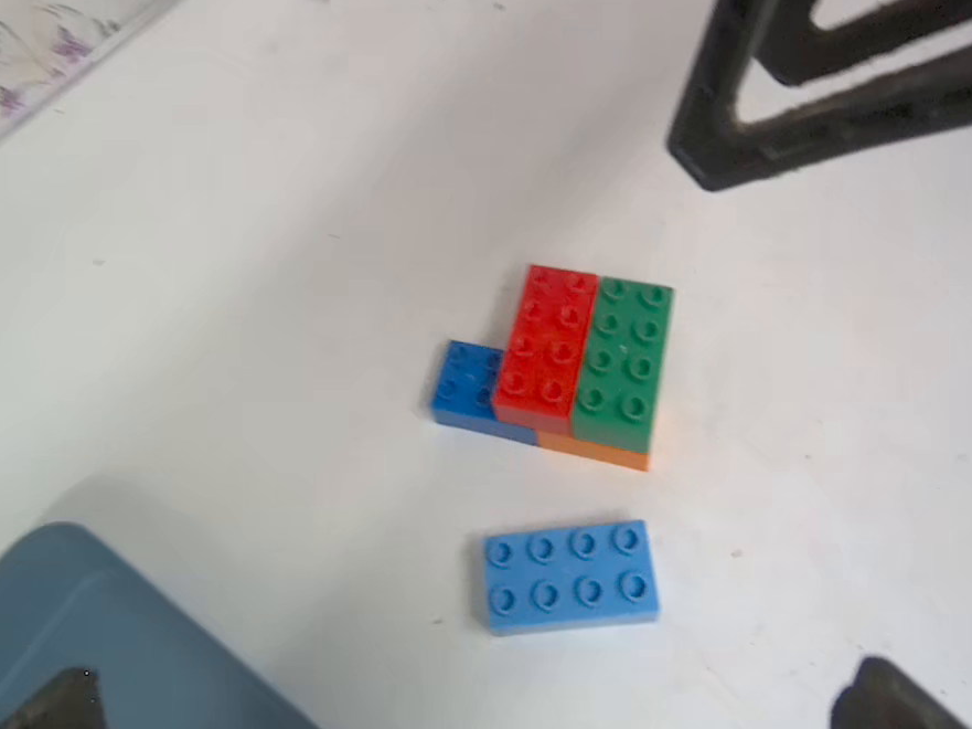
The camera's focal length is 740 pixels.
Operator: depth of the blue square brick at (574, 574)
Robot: Roughly 0.282 m.
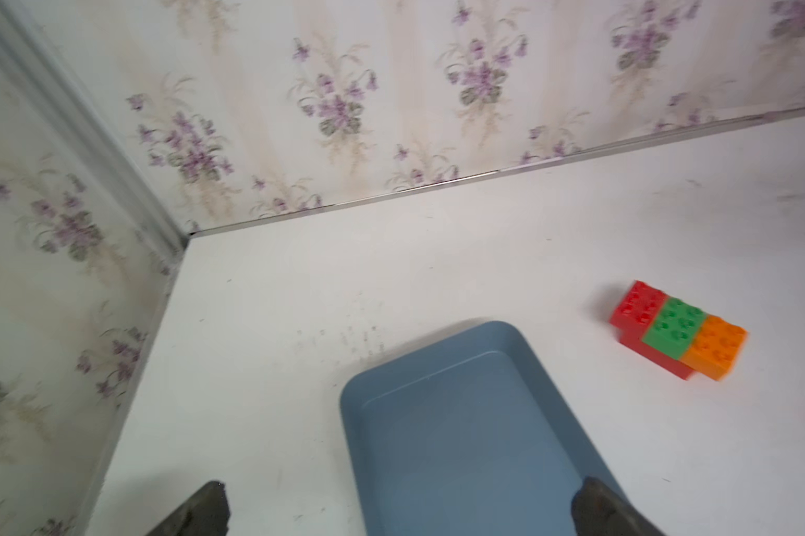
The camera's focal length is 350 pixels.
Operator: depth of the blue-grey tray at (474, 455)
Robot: Roughly 0.319 m.
